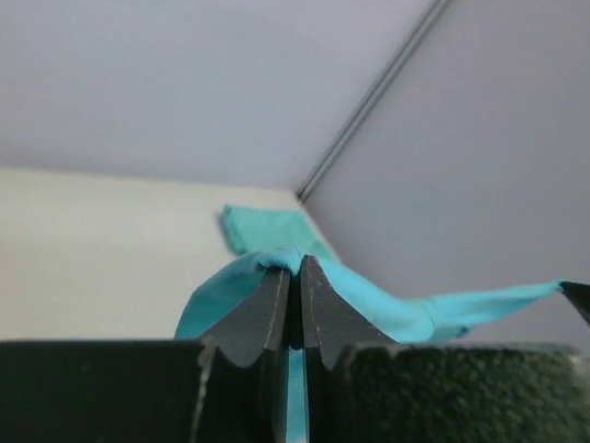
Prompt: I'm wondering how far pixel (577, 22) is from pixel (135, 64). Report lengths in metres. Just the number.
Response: 0.81

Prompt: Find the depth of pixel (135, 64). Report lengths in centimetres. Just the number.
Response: 73

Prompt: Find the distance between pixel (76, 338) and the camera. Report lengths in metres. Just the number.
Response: 0.59

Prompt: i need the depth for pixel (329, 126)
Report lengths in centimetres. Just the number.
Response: 111

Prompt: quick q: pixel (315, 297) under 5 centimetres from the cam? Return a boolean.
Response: False

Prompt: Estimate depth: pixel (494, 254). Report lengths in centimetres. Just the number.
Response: 91

